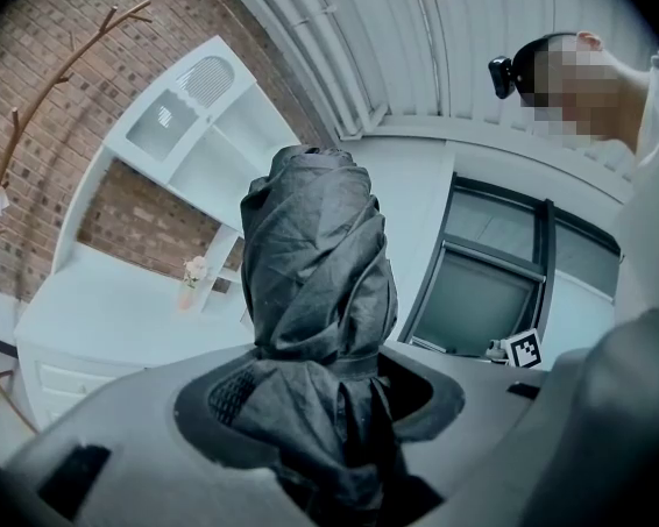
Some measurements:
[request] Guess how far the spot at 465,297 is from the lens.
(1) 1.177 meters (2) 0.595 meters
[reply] 1
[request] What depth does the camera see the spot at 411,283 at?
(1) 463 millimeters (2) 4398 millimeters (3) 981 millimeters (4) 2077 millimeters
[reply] 3
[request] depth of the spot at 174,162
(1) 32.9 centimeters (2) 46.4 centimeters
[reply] 2
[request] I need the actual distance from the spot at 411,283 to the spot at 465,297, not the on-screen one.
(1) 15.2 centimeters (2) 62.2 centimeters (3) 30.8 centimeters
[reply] 2
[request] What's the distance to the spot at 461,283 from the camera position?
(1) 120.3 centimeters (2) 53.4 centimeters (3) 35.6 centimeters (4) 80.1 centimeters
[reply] 1
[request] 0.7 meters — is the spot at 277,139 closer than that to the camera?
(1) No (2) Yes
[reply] 1
